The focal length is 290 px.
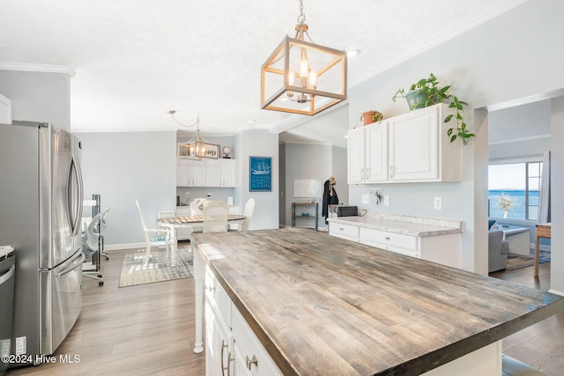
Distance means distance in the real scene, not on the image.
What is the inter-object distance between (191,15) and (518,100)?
256cm

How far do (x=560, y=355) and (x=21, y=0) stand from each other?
14.9ft

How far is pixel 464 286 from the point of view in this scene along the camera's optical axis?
3.45 ft

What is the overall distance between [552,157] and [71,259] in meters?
5.05

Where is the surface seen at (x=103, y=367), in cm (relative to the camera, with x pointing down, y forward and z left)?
(125, 202, 124)

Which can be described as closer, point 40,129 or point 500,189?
point 40,129

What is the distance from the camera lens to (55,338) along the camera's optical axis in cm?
216

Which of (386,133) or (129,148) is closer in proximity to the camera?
(386,133)

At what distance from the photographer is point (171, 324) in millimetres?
2643

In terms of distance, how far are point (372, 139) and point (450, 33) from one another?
115cm

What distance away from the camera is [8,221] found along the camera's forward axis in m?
2.01

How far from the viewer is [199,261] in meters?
2.12

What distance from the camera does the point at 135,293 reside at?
11.1 ft

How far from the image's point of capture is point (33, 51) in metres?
2.65

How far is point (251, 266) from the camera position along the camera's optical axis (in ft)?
4.28

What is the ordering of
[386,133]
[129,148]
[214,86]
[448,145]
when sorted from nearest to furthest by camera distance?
[448,145]
[386,133]
[214,86]
[129,148]

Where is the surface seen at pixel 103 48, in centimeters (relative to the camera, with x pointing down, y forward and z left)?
(-127, 266, 163)

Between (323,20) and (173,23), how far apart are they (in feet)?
3.92

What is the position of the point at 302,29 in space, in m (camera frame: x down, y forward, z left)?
(-0.81, 1.49, -0.11)

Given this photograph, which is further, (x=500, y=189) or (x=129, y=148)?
(x=500, y=189)

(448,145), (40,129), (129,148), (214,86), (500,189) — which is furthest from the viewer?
(500,189)

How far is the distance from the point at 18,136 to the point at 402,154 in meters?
3.12

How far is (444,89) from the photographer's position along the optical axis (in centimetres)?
251
